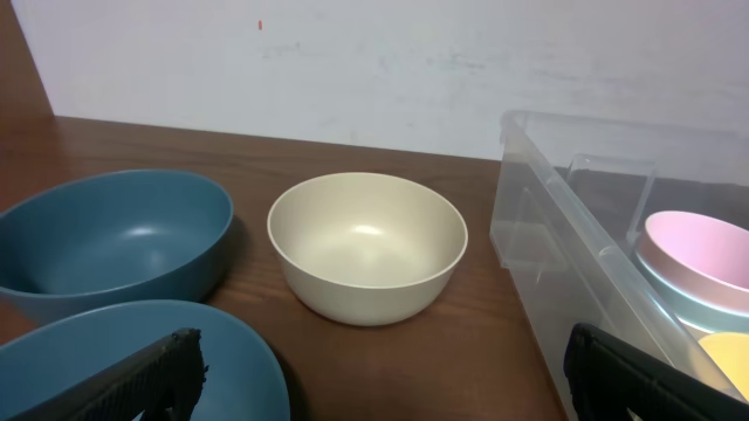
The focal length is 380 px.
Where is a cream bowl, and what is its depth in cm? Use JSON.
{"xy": [368, 233], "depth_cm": 40.0}
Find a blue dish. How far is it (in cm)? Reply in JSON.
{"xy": [112, 239], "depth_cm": 35.8}
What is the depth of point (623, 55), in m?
0.520
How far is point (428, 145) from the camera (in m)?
0.610
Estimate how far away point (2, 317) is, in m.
0.288
